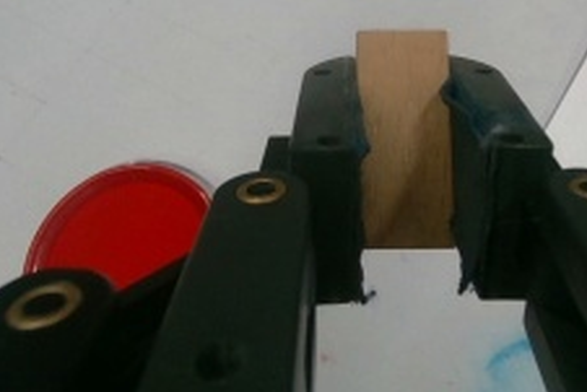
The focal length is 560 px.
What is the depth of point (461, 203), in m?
0.10
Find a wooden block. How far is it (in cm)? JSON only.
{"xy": [401, 55], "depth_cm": 10.2}
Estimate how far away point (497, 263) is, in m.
0.09
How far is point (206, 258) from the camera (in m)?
0.07
